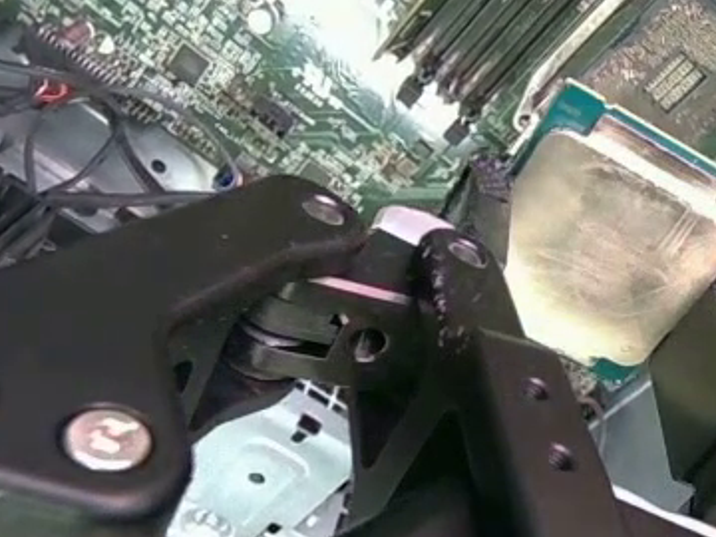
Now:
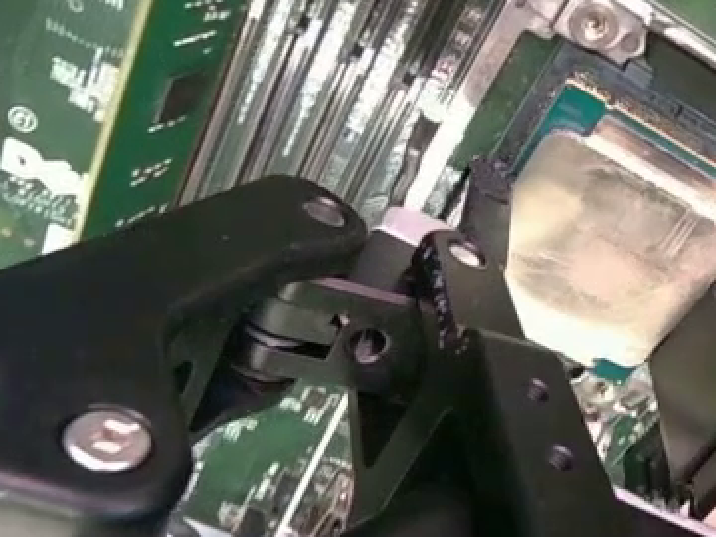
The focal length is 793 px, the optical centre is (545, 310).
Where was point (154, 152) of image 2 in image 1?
out of view
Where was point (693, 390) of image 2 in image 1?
on the gripper
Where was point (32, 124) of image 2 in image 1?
out of view
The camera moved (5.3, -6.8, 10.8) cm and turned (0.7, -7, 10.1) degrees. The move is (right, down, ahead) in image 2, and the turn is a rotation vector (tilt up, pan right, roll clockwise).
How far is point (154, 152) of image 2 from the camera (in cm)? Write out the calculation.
In image 1: out of view, so can't triangulate
Depth by eye ≈ 13.7 cm
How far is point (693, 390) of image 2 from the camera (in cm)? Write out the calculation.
In image 1: it moves with the camera, so can't triangulate
Depth by eye ≈ 14.1 cm
